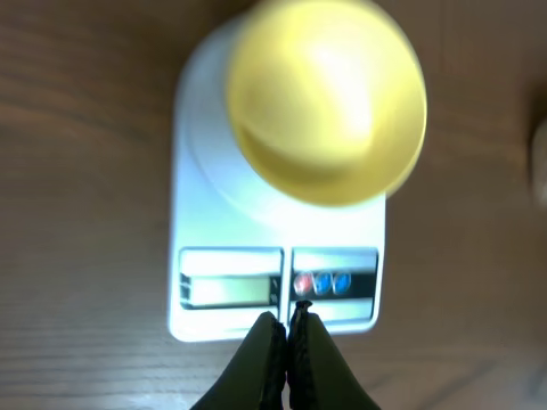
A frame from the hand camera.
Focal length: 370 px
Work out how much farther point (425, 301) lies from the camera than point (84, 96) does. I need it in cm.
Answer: about 6.3 centimetres
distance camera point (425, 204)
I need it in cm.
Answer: about 31.0 centimetres
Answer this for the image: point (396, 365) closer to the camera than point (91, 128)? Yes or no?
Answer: no
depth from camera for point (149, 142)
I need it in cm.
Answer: about 25.4 centimetres
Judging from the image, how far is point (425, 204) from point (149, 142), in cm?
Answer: about 22.4 centimetres
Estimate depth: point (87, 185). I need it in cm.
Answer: about 24.3 centimetres
